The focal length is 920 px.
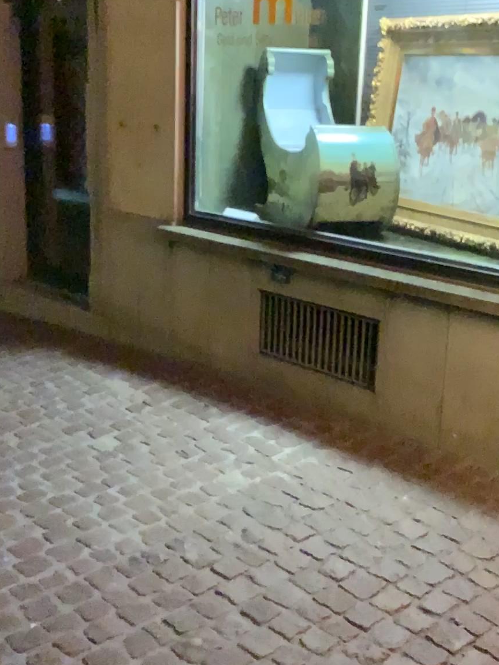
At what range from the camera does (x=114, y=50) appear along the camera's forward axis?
4600 millimetres

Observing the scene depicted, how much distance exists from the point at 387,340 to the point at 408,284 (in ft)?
0.95

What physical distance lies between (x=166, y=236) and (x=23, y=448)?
1.40 metres

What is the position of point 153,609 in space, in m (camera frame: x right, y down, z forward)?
(-0.26, 0.75, 2.56)

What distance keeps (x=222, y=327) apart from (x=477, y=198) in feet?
4.39

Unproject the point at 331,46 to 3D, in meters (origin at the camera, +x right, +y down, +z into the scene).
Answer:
(0.42, -1.46, 4.65)

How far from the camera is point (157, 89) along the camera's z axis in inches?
173

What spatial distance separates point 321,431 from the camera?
147 inches

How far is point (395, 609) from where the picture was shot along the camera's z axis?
2.54 metres

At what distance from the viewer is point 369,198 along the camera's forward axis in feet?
13.4

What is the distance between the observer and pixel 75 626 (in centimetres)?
248

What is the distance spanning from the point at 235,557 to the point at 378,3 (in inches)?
123

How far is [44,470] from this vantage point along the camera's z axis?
11.2 feet

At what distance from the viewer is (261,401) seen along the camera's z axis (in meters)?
4.02

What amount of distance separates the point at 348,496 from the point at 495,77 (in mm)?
1669

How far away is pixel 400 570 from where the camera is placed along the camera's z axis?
273cm

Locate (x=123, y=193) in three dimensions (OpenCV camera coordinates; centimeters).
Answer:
(-65, -72, 475)
